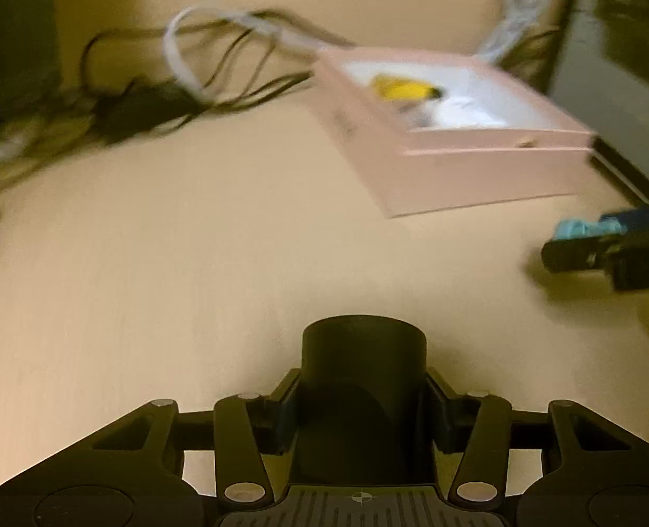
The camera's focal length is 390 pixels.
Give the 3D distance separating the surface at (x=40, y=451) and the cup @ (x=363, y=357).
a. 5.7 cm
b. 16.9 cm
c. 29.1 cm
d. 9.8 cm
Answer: b
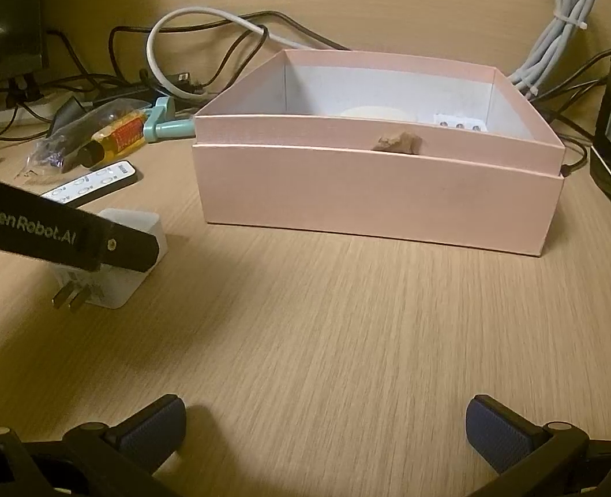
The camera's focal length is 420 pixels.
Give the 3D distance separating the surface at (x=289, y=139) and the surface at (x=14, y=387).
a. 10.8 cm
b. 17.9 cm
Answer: b
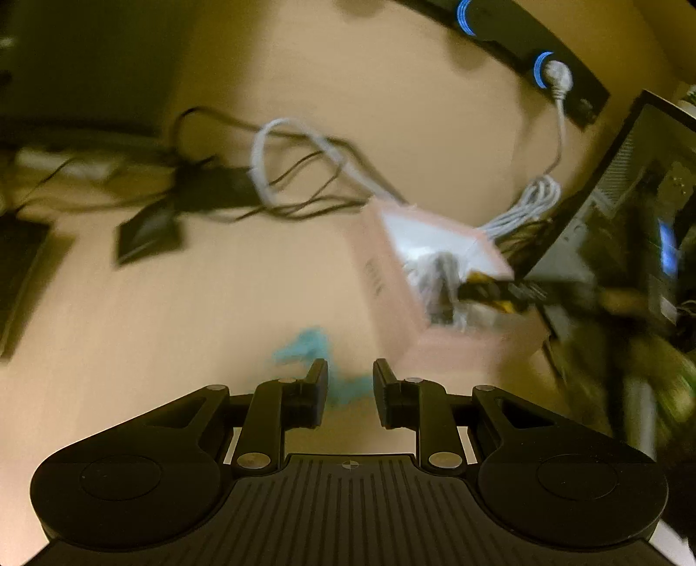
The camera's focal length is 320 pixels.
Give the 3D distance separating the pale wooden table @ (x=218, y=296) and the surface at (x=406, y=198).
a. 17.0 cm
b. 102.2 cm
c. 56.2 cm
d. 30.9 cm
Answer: d
